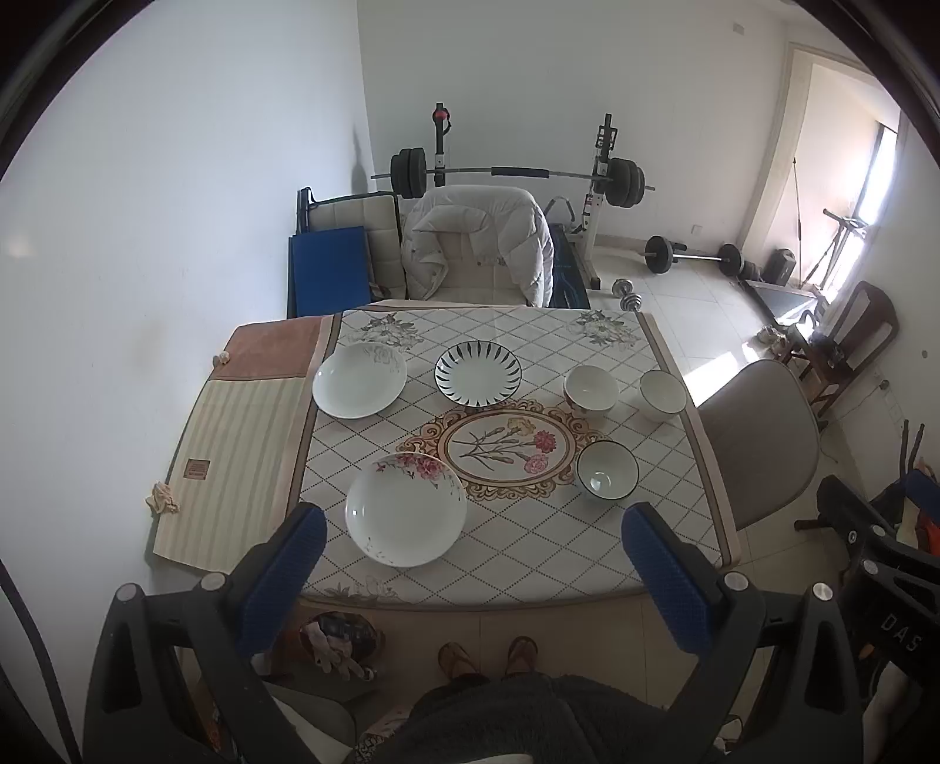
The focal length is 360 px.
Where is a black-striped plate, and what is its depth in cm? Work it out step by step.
Location: (477, 374)
Edges: (433, 373), (521, 373)
Size in the image = 521 - 433 = 88 px
True size ≈ 19.1 cm
Distance = focal length · true size / size in the image = 360 · 19.1 / 88 = 78.1 cm
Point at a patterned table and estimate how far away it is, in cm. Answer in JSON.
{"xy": [529, 559], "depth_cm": 54.8}
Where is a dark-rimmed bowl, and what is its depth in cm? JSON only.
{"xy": [606, 469], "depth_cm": 63.2}
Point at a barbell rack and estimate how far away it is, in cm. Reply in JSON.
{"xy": [520, 173], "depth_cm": 179.9}
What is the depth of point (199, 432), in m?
0.687
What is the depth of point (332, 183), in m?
1.464
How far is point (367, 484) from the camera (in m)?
0.625
